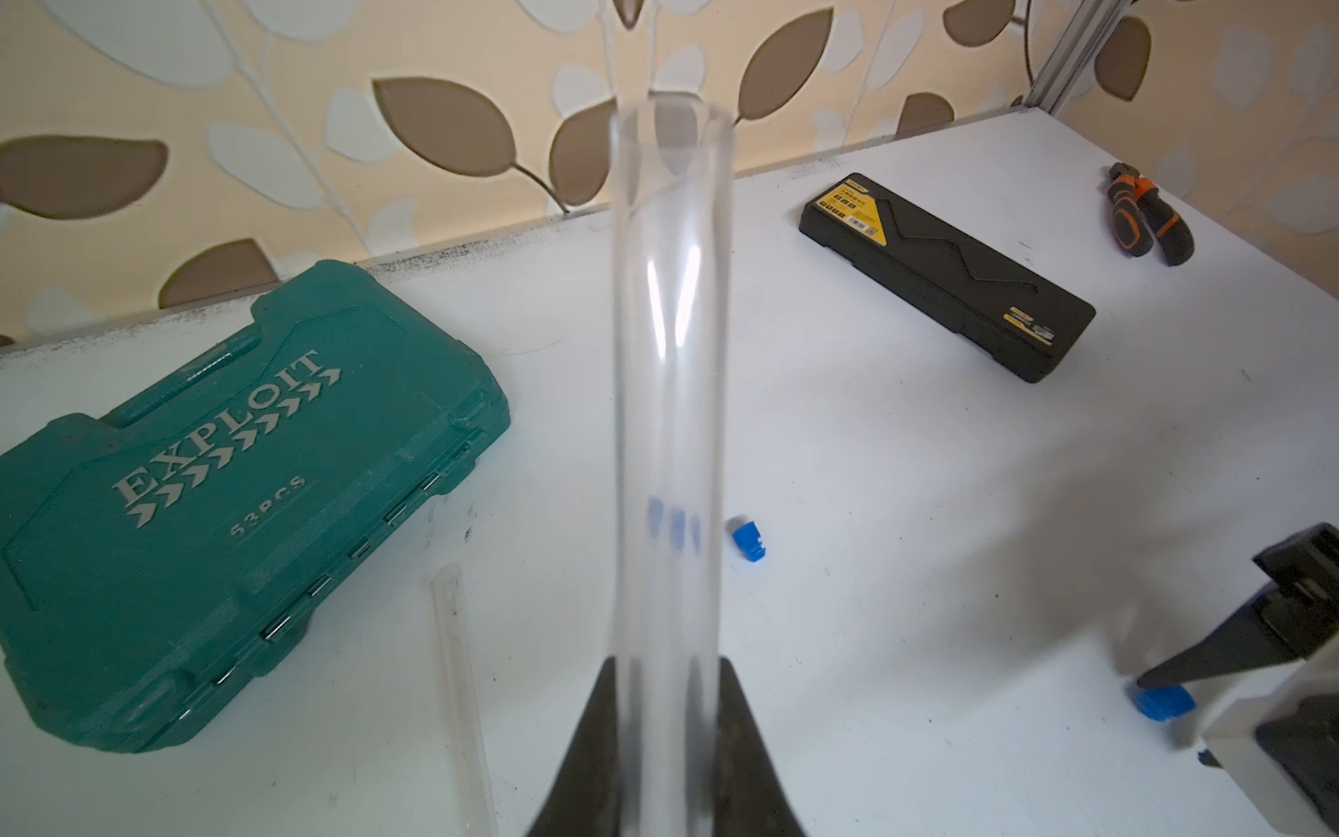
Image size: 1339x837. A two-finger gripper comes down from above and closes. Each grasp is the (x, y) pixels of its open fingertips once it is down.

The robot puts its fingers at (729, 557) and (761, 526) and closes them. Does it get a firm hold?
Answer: Yes

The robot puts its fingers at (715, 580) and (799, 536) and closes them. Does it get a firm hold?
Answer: No

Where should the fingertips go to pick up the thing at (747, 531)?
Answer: [[728, 564], [769, 528]]

